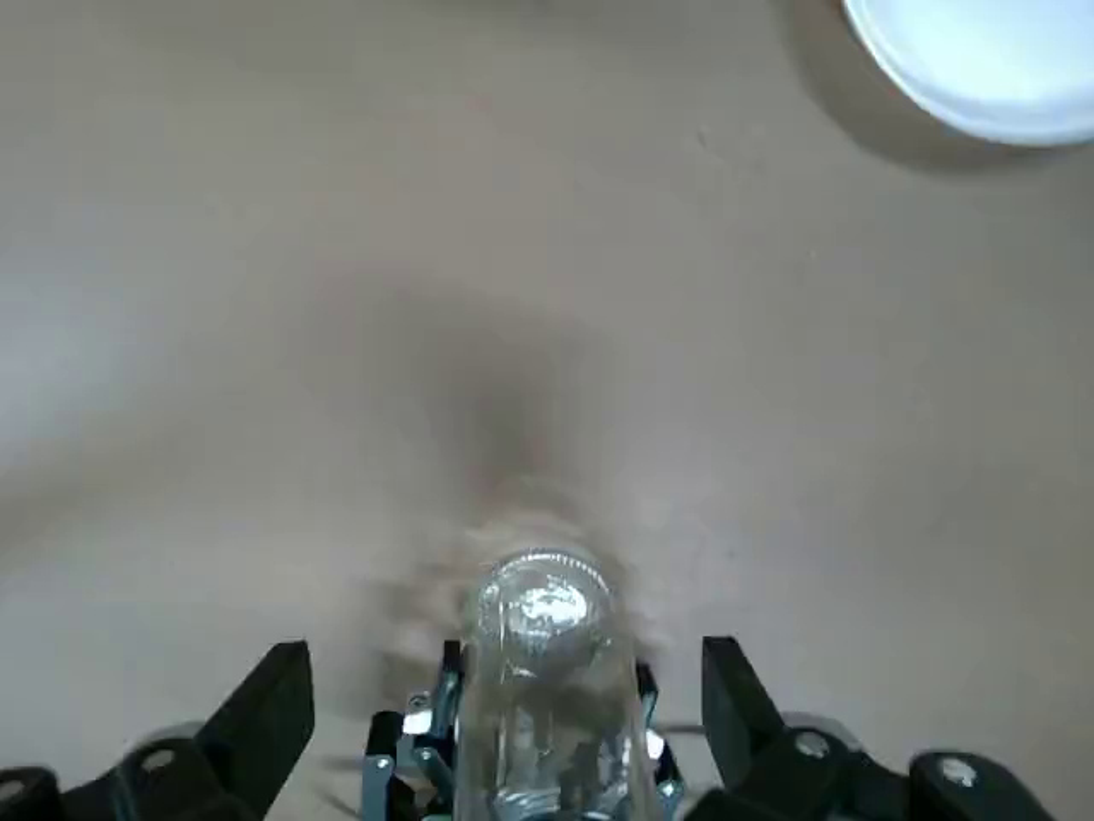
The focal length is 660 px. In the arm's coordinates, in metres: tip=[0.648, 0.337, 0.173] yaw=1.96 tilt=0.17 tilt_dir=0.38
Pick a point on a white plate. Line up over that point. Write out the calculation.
White plate: pixel (992, 60)
Spot straight below the gripper: (532, 427)
Offset right in the picture ≈ 0.187 m
Offset up in the picture ≈ 0.156 m
Picture right, in the arm's axes = (cos(yaw), sin(yaw)) = (cos(1.96), sin(1.96)) = (-0.379, 0.925)
Picture up, in the arm's axes = (-sin(yaw), cos(yaw)) = (-0.925, -0.379)
Move = offset right × picture right + offset up × picture up = 0.187 × (-0.379, 0.925) + 0.156 × (-0.925, -0.379) = (-0.215, 0.114) m
New position = tip + move = (0.648, 0.337) + (-0.215, 0.114) = (0.433, 0.451) m
Distance to move = √((-0.215)² + 0.114²) = 0.243 m
Already lined up (within 0.02 m)? 0.243 ≥ 0.02, so no
